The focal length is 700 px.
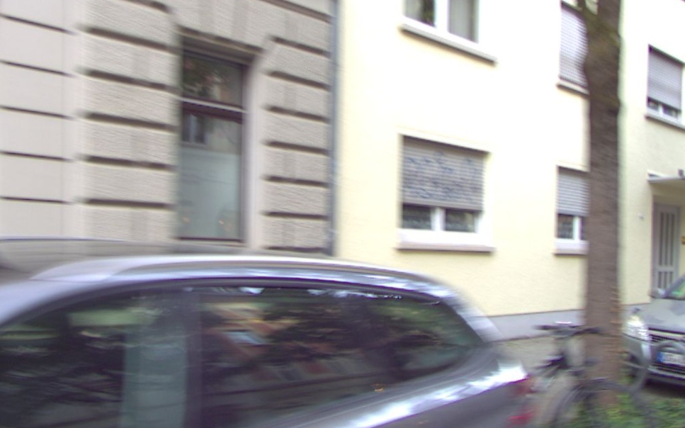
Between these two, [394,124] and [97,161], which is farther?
[394,124]

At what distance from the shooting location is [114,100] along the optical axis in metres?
6.35

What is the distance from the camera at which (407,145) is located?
9.91 meters

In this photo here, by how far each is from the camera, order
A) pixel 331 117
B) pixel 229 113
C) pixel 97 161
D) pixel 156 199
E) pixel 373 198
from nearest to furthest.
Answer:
pixel 97 161 < pixel 156 199 < pixel 229 113 < pixel 331 117 < pixel 373 198

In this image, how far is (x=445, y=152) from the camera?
415 inches

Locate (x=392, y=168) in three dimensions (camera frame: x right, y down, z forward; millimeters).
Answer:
(632, -568, 9481)

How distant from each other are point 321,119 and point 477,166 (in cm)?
365

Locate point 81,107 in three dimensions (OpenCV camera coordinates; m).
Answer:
(-2.34, -0.92, 6.16)

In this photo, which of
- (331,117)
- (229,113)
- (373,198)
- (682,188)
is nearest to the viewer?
(229,113)

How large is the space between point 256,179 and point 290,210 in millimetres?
530

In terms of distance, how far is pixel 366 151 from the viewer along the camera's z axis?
359 inches

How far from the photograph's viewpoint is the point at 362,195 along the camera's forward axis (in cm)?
905

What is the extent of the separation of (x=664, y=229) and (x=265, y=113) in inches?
499

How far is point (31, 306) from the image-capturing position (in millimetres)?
1557

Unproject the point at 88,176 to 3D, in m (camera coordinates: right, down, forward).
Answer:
(-2.27, -0.32, 6.13)

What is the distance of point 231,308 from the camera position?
2.21m

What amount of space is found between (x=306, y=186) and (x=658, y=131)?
10546 mm

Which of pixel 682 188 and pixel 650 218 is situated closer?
pixel 650 218

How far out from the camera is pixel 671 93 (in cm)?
1659

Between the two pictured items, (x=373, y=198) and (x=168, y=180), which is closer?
(x=168, y=180)

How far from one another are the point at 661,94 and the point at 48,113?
14.0 meters

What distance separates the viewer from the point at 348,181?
885 centimetres

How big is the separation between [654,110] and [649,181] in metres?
1.40
